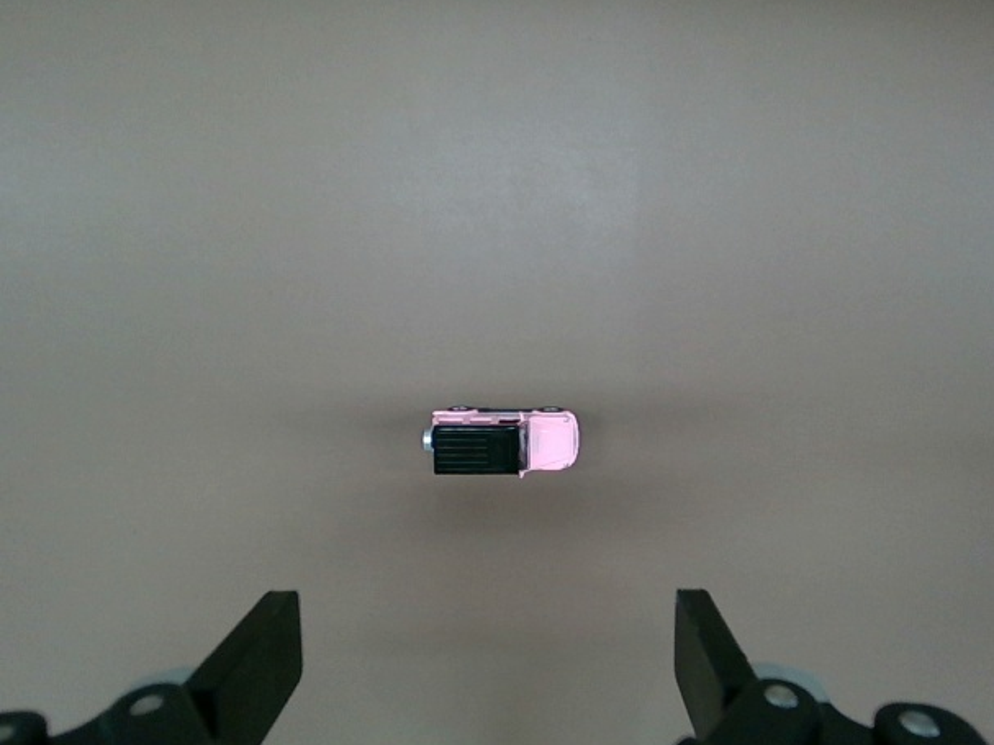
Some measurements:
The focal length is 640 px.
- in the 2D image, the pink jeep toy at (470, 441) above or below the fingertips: above
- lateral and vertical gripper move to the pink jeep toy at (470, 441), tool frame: left by 1.5 inches, down by 1.3 inches
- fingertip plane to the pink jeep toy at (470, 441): 13.8 inches
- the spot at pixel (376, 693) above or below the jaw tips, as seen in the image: below
